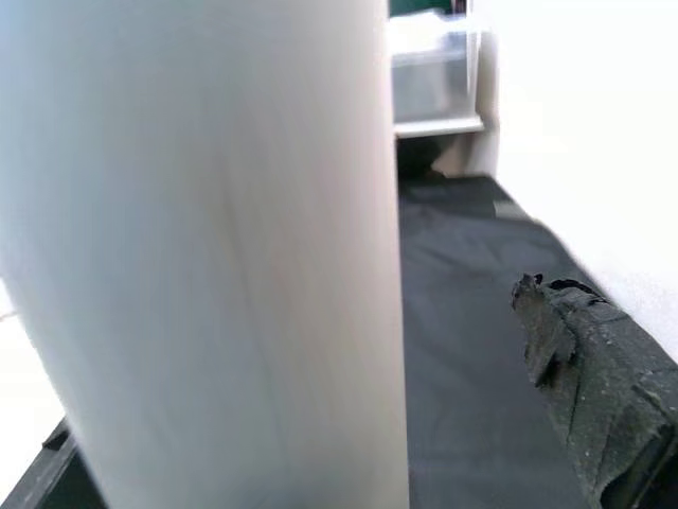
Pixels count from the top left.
Input: camera to the surface at (455,388) distance pls
I need it in centimeters. Round it. Answer in a sentence.
Output: The surface at (455,388) has a depth from the camera of 29 cm.
Input: In this photo, does the surface at (424,409) lie less than 49 cm from the point the shot was taken from? True or false?
Output: True.
Input: distance from the surface at (196,374) to the surface at (455,388) (centimeters)? Round it. Answer in a sentence.
Output: A string stretched from the surface at (196,374) to the surface at (455,388) would measure 28 cm.
Input: Tell me: the surface at (648,75) or the surface at (512,456), which is nearer the camera? Answer in a sentence.
Output: The surface at (648,75) and the surface at (512,456) differ in depth, and the closer of them is the surface at (512,456).
Input: Please tell me the depth of the surface at (196,374) as seen from the camera. I need it in centimeters. Round it. Tell me briefly.
Output: The camera depth at the surface at (196,374) is 4 cm.
Input: Give me the range from the camera to the surface at (142,234). I need it in centimeters. Round it. Answer in a sentence.
Output: Measured from the camera, the surface at (142,234) is 4 cm away.
